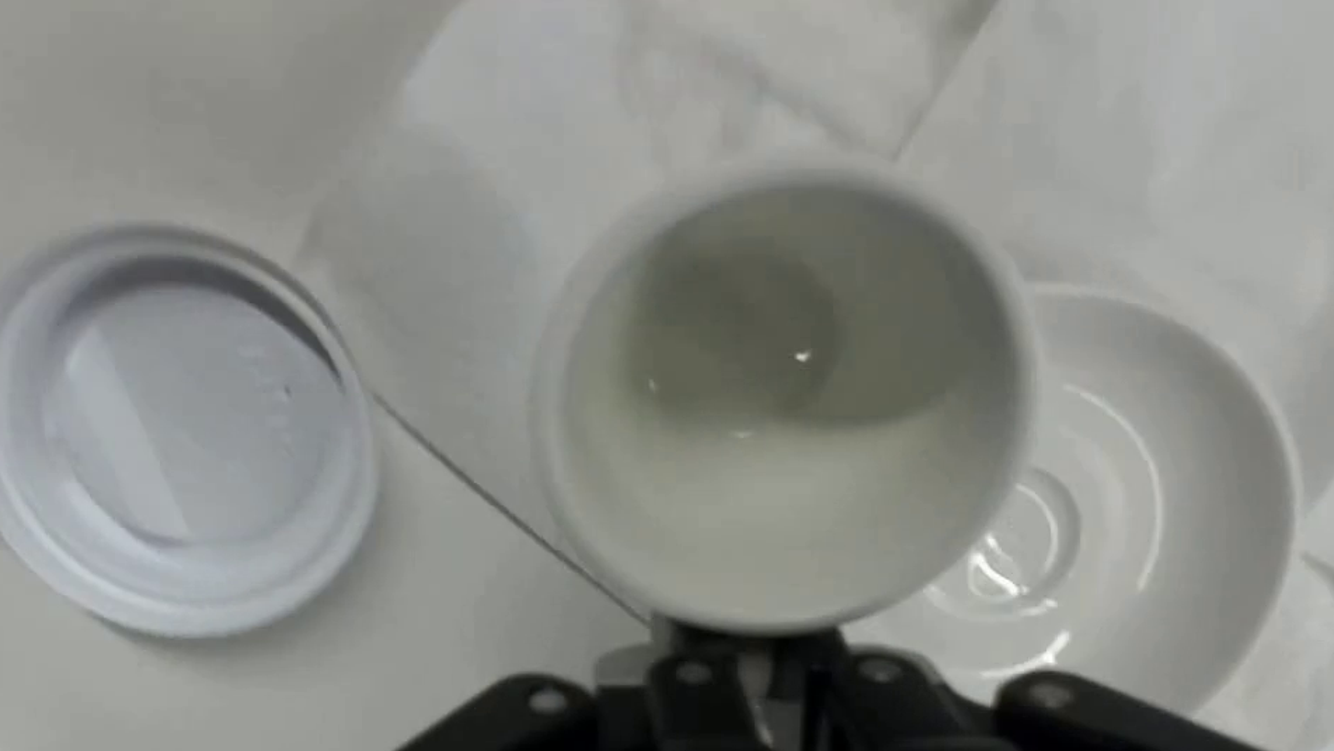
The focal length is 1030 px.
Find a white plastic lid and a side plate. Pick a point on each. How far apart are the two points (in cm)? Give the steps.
White plastic lid: at (206, 424), depth ≈ 24.0 cm
Side plate: at (1201, 535), depth ≈ 22.6 cm
Difference in the image plane ≈ 22.5 cm
Depth difference = 24.0 − 22.6 = 1.4 cm
Straight-line distance = √(difference in the image plane² + depth difference²) = √(22.5² + 1.4²) = 22.5 cm
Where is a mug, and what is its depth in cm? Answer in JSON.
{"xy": [766, 522], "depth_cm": 15.9}
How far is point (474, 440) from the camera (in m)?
0.240
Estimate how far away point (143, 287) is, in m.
0.231
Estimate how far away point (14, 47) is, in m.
0.218
